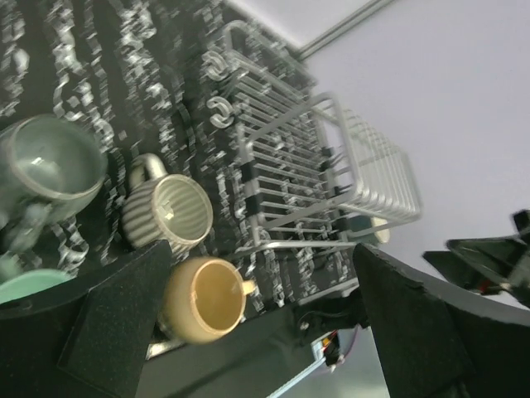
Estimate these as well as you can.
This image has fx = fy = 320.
### Would telling the robot to swing its gripper rightward in the camera frame send it away from it or toward it, with respect to the tan cup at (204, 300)?
away from it

### Should someone who says the tan cup appears left of the gripper in the wrist camera view be corrected?
no

### Is the handle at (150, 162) lost if only the left half of the frame is kept?
no

### If the image were mistakenly rotated 180 degrees, which side of centre would the handle land on, left or right?
right

